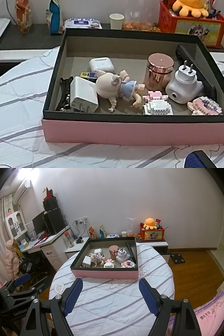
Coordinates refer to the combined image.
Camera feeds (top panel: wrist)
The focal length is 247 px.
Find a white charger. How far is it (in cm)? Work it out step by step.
Location: (82, 95)
Opposite edges: (70, 94), (96, 94)
Span in pixels = 96 − 70 = 26 px
Physical span ≈ 4.2 cm
Depth = focal length × physical span / span in pixels = 247 × 4.2 / 26 = 39.9 cm
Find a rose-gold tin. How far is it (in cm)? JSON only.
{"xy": [159, 71], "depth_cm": 39.3}
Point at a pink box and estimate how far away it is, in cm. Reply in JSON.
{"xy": [140, 131], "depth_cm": 31.9}
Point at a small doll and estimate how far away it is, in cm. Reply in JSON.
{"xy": [116, 89], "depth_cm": 37.6}
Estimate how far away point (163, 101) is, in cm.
36.1
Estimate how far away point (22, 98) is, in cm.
41.3
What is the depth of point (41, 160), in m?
0.317
